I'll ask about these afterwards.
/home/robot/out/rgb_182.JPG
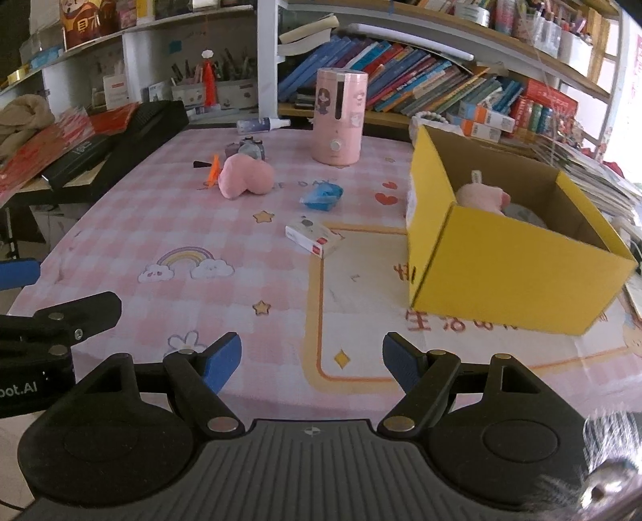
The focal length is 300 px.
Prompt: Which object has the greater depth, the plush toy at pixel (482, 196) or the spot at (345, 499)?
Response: plush toy at pixel (482, 196)

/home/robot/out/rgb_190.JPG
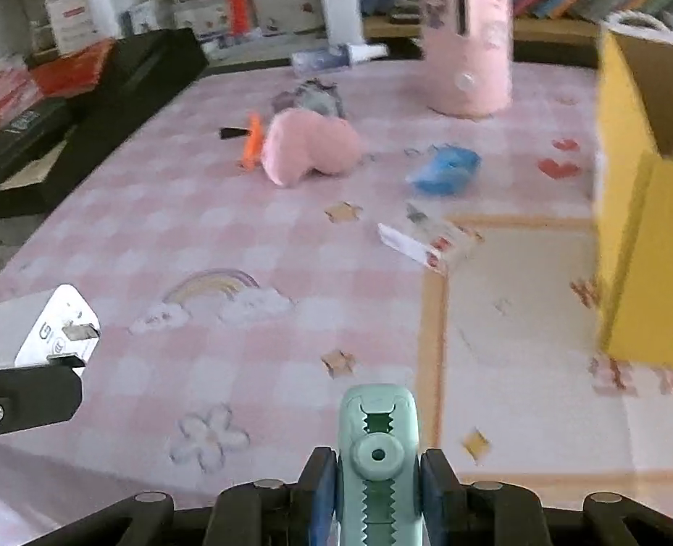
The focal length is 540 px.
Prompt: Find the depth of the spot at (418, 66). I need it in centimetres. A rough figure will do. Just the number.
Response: 63

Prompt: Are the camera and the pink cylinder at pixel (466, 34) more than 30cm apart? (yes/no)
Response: yes

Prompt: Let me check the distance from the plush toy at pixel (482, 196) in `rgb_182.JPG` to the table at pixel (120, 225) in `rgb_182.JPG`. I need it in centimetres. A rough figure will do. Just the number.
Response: 46

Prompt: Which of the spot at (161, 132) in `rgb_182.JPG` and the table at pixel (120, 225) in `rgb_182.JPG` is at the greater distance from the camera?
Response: spot at (161, 132) in `rgb_182.JPG`

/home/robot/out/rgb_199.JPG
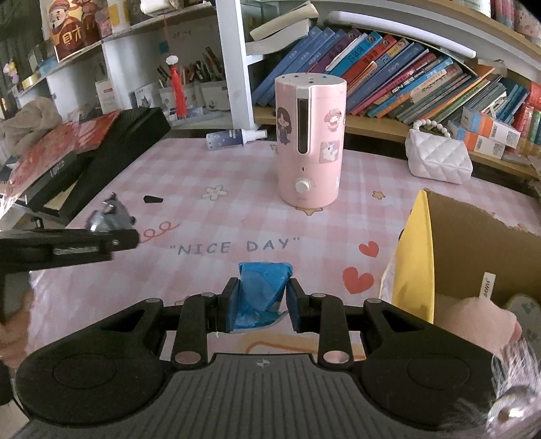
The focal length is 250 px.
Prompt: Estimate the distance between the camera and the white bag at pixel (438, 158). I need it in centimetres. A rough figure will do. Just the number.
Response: 33

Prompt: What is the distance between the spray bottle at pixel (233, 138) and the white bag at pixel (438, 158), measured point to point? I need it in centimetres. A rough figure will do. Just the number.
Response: 37

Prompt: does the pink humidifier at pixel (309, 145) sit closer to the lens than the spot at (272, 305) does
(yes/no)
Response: no

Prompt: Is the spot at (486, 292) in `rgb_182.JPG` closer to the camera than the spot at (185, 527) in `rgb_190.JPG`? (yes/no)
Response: no

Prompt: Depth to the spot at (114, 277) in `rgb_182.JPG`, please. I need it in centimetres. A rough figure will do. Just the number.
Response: 28

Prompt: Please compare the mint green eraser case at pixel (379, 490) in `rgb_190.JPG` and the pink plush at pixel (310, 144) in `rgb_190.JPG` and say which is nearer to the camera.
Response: mint green eraser case

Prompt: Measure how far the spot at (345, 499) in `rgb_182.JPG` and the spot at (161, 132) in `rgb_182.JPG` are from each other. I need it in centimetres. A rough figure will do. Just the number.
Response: 71

